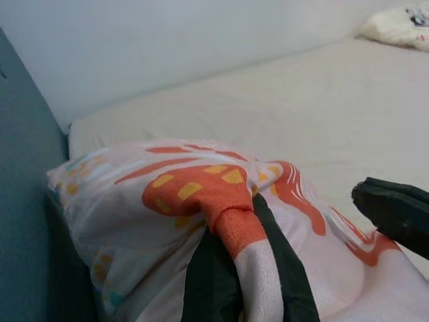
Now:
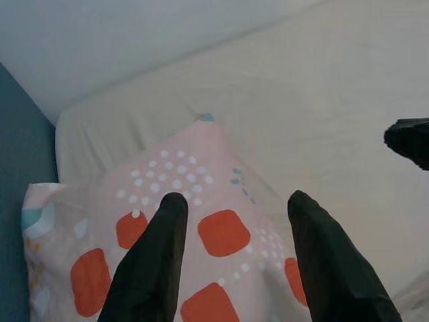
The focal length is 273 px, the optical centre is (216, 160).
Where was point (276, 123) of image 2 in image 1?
[288, 151]
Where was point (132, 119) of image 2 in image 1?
[144, 135]
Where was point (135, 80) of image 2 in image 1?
[146, 98]
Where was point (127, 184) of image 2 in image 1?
hidden
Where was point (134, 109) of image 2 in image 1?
[146, 126]
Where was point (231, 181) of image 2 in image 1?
hidden
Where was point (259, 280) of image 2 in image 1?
hidden
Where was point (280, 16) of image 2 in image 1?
[286, 54]
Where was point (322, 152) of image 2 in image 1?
[334, 182]
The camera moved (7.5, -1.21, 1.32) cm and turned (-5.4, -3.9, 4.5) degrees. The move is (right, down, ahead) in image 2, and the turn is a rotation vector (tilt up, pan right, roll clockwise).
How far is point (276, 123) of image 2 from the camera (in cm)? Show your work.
Match in image 1: (288, 151)
Lens distortion: small
Without the rotation = (288, 151) rotated by (5.4, 3.9, -4.5) degrees = (307, 118)
Parallax in x = 307 - 276 = 31 px
Pixels from centre = 307 - 216 = 91 px
Depth = (focal length * move right - pixels from centre * move ahead) / parallax = (273 * 7.5 - 91 * 1.32) / 31 = (2047.5 - 120.12) / 31 = 1927.38 / 31 = 62.2 cm
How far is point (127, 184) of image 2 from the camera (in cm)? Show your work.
Match in image 1: hidden, so can't triangulate
Depth ≈ 37.8 cm
